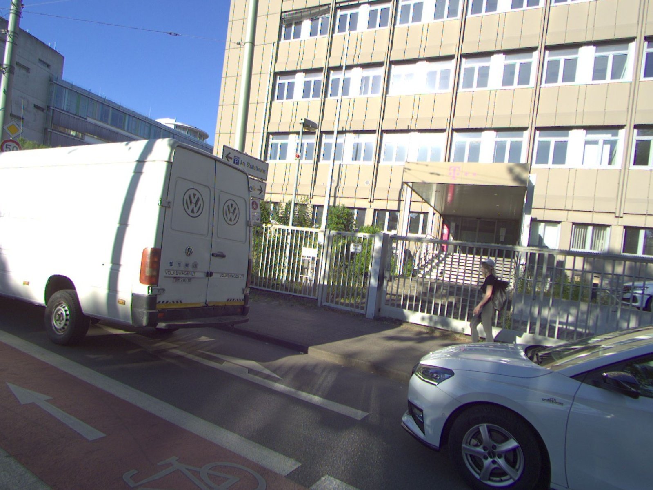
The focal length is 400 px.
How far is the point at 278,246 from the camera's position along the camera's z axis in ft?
38.8

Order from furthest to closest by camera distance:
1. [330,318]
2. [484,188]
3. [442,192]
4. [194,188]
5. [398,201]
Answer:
[398,201] > [442,192] > [484,188] > [330,318] > [194,188]

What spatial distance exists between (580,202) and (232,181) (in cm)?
2335

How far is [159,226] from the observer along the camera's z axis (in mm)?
4459

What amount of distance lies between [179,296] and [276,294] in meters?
6.43

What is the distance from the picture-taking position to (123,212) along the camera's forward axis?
4.63 metres

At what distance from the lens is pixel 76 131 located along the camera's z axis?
61.8 meters

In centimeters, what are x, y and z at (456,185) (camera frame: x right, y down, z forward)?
(516, -229, 1629)

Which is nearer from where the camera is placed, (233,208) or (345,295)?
(233,208)

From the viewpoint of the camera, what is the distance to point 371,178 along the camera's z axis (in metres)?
28.1

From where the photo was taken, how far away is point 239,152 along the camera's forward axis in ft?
34.2

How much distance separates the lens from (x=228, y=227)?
547 cm

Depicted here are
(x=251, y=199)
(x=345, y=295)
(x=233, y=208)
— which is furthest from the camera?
(x=345, y=295)

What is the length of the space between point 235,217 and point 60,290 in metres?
2.58

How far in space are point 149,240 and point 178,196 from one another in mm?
622

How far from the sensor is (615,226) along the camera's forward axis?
22296 millimetres

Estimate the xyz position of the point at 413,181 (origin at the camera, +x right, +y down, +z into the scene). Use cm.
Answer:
(360, -252, 1693)

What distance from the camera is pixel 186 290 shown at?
4.82 m

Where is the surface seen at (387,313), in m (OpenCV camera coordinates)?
(1.44, 1.57, 9.57)

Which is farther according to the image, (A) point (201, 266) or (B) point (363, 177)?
(B) point (363, 177)

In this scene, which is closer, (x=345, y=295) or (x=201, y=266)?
(x=201, y=266)

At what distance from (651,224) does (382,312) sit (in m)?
19.9

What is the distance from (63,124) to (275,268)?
64141 mm
